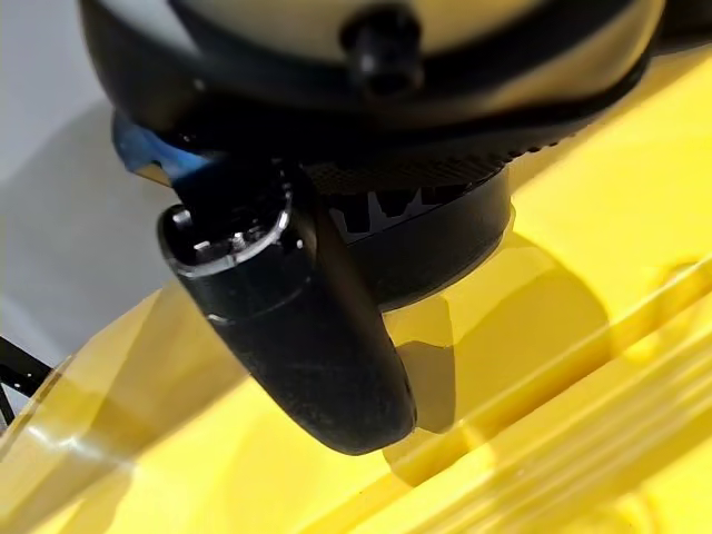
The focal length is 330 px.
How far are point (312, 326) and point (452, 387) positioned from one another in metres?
0.074

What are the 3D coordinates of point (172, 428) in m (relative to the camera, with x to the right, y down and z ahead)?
(-0.107, 0.089, 0.198)

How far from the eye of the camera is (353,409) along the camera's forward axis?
0.254 feet

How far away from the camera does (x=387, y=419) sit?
0.267 feet

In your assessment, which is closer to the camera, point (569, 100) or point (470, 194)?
point (569, 100)

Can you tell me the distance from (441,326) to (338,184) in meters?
0.087

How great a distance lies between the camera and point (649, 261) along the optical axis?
0.369 ft

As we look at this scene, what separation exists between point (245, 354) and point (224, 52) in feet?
0.169

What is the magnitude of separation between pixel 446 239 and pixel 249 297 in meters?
0.068

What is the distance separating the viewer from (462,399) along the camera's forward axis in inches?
4.55

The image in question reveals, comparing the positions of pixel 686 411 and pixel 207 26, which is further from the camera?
pixel 686 411

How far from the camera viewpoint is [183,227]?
0.210ft

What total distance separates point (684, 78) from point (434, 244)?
0.540 ft

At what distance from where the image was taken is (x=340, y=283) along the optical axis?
0.219 ft

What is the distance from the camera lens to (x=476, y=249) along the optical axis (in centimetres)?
11.1

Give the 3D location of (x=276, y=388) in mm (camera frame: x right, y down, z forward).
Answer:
(-17, 24, 73)

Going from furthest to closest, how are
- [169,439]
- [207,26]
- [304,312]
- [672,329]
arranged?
[169,439], [672,329], [304,312], [207,26]

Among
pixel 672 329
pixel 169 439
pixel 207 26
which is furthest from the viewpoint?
pixel 169 439

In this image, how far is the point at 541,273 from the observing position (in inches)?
5.09

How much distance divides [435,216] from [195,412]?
0.181 metres

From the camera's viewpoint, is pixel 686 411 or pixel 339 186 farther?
pixel 686 411

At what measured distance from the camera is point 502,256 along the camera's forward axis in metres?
0.143

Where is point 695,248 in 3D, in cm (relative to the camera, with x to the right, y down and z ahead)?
(10.8, -0.9, 10.7)
